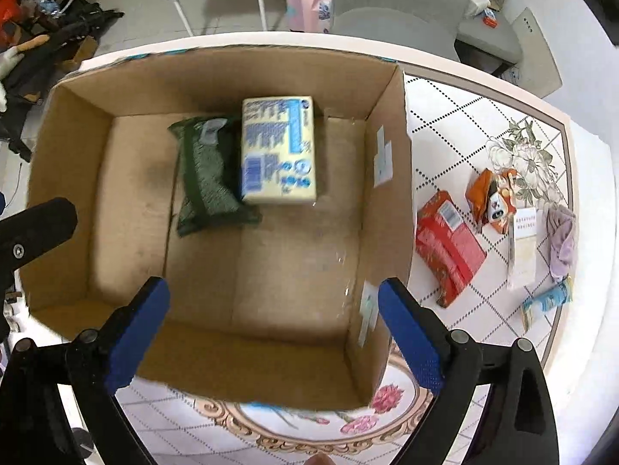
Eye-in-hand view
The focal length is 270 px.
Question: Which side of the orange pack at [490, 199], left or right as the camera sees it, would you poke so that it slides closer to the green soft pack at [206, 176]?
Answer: right

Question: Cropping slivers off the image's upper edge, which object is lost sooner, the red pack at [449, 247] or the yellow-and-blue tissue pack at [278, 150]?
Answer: the yellow-and-blue tissue pack

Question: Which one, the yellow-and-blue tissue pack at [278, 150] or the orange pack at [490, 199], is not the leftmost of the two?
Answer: the orange pack

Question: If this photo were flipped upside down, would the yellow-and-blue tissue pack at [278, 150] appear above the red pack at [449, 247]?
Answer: no

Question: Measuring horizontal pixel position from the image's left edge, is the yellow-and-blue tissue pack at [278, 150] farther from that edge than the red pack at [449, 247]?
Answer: no

